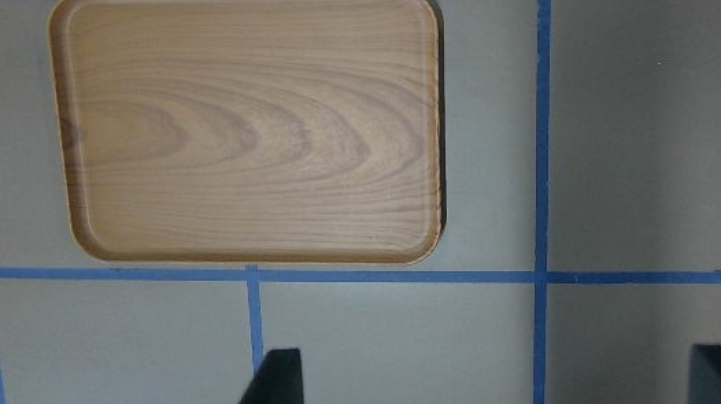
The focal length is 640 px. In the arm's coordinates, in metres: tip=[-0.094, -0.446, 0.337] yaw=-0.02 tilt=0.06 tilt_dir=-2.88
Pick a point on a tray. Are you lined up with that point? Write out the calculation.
Tray: at (244, 125)
Going straight down, the gripper lands at: (485, 150)
Gap right in the image ~ -0.194 m
Gap up in the image ~ 0.023 m
Image right, in the arm's axes = (cos(yaw), sin(yaw)) = (cos(-0.02), sin(-0.02)) = (1.000, -0.020)
Image up, in the arm's axes = (-sin(yaw), cos(yaw)) = (0.020, 1.000)
Move = gap right * image right + gap up * image up = -0.194 * (1.000, -0.020) + 0.023 * (0.020, 1.000) = (-0.194, 0.027) m
Goal = tip + move = (-0.094, -0.446) + (-0.194, 0.027) = (-0.288, -0.419) m
Length of the move = sqrt((-0.194)**2 + 0.027**2) = 0.196 m
Lined up (within 0.02 m)? 0.196 >= 0.02, so no
